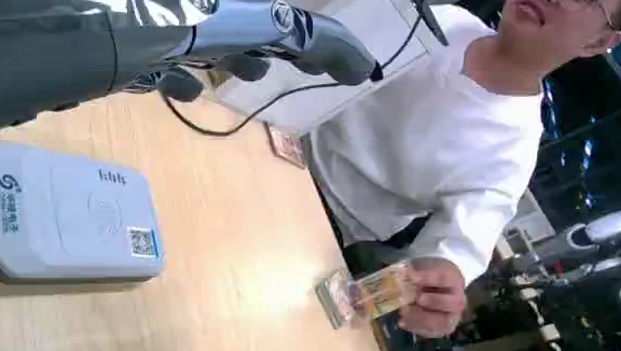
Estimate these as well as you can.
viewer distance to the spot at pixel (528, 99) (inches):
31.2
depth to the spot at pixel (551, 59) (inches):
29.6
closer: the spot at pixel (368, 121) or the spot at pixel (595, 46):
spot at pixel (595, 46)
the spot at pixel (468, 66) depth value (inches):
31.8
